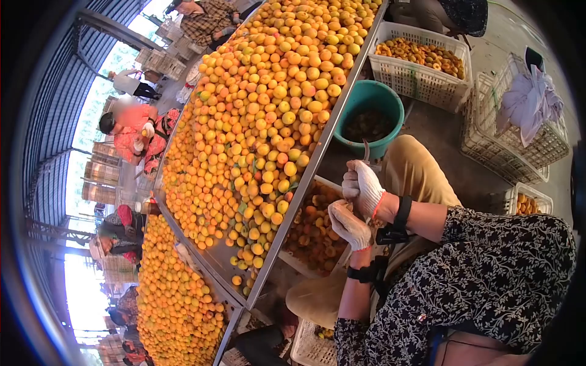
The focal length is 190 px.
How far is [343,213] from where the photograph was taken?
0.356 meters

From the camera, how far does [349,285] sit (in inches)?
14.30

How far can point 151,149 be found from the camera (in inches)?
41.93

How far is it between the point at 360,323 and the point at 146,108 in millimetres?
1732

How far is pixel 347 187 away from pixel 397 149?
0.518 feet

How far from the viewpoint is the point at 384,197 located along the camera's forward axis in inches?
13.36

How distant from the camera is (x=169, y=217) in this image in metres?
0.779

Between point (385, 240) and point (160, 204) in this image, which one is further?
point (160, 204)

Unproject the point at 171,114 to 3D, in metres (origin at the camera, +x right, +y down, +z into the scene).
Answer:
(-0.911, -0.515, 1.015)

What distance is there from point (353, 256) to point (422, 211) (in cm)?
17.7

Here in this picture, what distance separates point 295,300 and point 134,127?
1533 millimetres

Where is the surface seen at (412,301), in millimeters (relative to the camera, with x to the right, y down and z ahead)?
(162, 166, 198)

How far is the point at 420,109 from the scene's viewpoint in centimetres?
77.4

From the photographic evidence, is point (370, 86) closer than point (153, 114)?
Yes

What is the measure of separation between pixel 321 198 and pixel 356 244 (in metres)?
0.334

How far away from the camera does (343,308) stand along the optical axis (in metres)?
0.345

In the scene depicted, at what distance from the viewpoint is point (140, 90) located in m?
2.933

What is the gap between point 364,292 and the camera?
341mm

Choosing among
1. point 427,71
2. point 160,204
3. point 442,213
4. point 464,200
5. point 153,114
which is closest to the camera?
point 442,213

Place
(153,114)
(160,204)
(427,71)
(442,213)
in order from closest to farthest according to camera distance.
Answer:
(442,213) < (427,71) < (160,204) < (153,114)

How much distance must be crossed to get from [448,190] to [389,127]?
1.576 ft

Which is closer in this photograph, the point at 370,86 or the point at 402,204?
the point at 402,204

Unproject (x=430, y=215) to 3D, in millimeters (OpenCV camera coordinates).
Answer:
(251, 54, 297)
